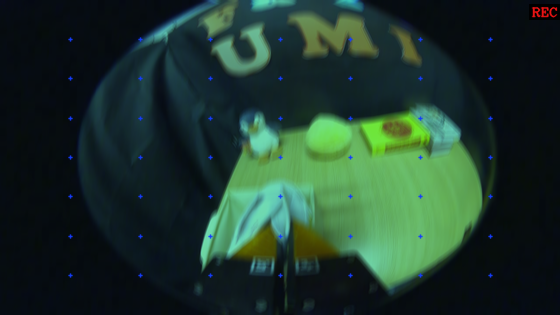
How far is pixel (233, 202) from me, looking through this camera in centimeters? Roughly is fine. 29 centimetres from the camera.
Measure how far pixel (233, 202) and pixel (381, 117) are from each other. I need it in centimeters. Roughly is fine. About 73 centimetres.
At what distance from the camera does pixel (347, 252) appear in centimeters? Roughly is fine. Approximately 26 centimetres.
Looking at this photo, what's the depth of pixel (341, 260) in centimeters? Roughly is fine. About 6 centimetres from the camera.
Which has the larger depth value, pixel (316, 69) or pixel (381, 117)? My answer is pixel (381, 117).
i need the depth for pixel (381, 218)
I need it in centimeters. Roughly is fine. That's 29 centimetres.
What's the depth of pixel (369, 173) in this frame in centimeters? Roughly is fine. About 39 centimetres from the camera.
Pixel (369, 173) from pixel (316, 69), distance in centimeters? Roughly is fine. About 51 centimetres.
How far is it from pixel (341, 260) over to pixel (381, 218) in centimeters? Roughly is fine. About 33 centimetres apart.
